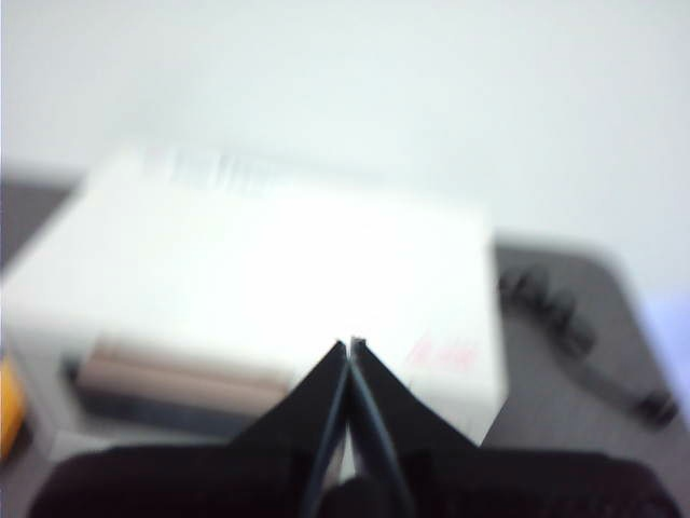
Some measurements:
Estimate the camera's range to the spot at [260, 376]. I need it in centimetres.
30.3
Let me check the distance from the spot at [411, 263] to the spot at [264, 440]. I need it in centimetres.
30.3
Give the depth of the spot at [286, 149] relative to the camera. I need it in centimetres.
70.3
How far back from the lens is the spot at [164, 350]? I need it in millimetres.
313
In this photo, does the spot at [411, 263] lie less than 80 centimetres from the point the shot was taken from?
yes
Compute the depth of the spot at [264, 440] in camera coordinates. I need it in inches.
3.1
